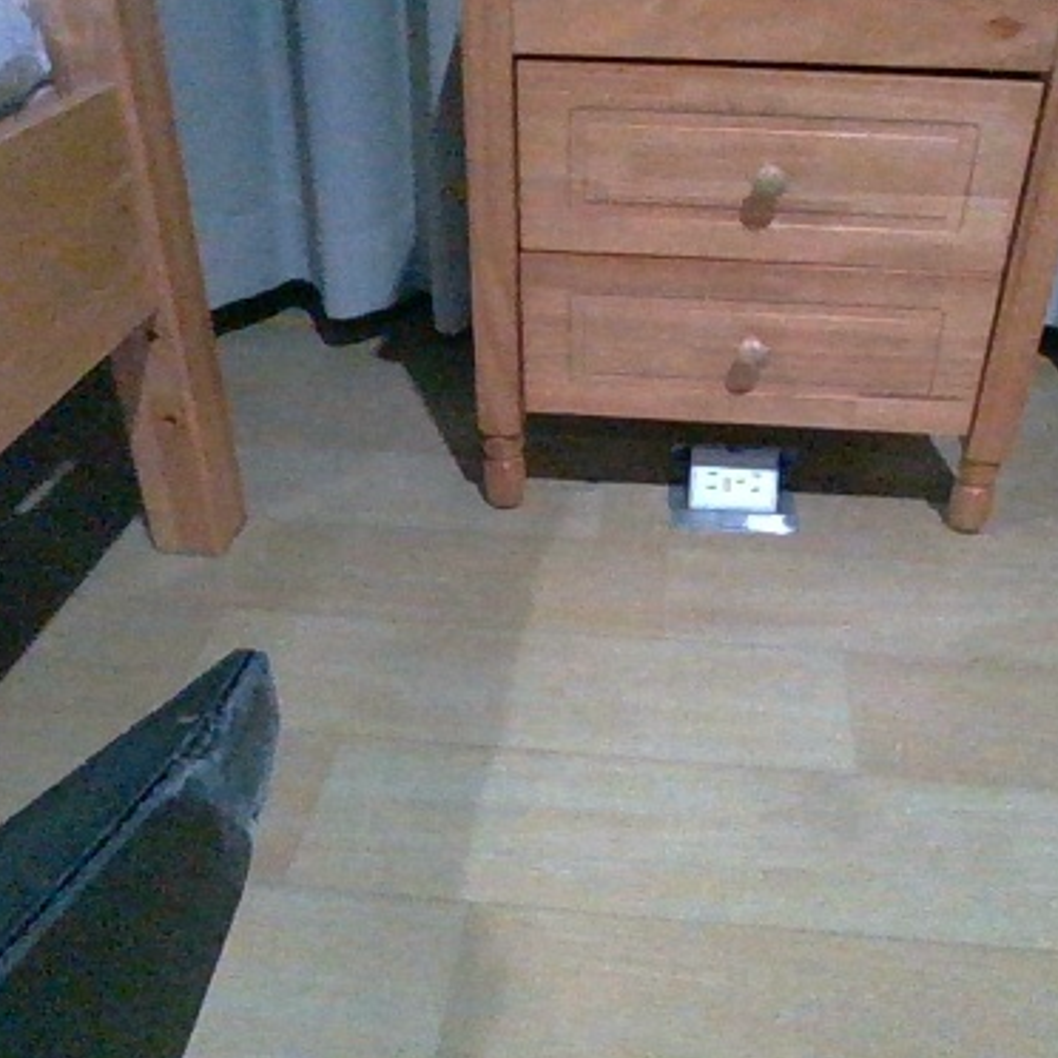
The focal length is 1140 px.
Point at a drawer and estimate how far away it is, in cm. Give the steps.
Position in the image: (729, 163)
Edges: (520, 151), (1022, 178)
Span in the image = √((1022 - 520)² + (178 - 151)²) = 503 px
Physical span ≈ 37.5 cm
Distance from the camera = focal length × physical span / span in the image = 1140 × 37.5 / 503 = 85.0 cm
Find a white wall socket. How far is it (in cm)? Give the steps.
Position in the image: (729, 476)
Edges: (689, 479), (777, 479)
Span in the image = 777 - 689 = 88 px
Physical span ≈ 7.9 cm
Distance from the camera = focal length × physical span / span in the image = 1140 × 7.9 / 88 = 102.3 cm
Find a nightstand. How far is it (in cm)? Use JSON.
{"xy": [780, 126], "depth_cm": 83.3}
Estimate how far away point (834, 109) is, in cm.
82.4
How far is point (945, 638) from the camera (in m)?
0.882
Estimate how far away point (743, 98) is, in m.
0.825
